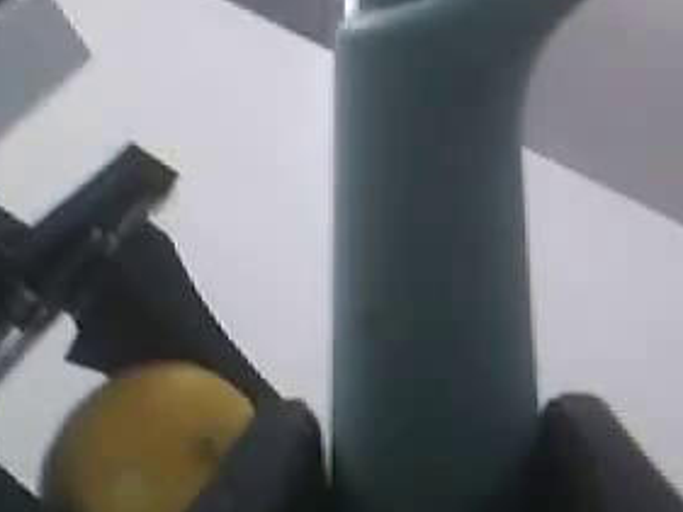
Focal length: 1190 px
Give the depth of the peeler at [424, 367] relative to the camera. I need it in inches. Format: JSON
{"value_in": 4.1}

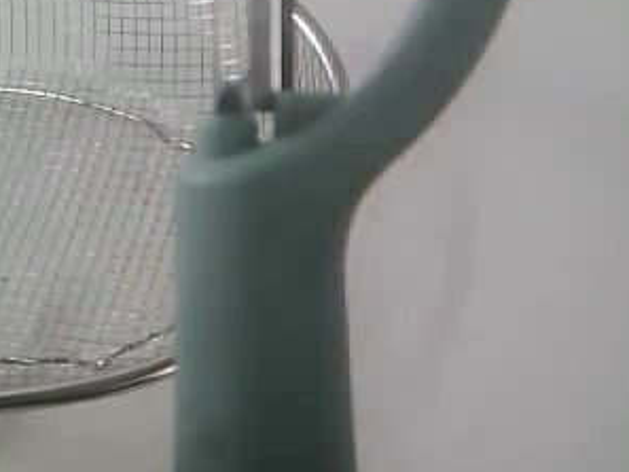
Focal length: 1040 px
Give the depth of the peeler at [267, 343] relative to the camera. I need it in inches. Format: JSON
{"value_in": 4.0}

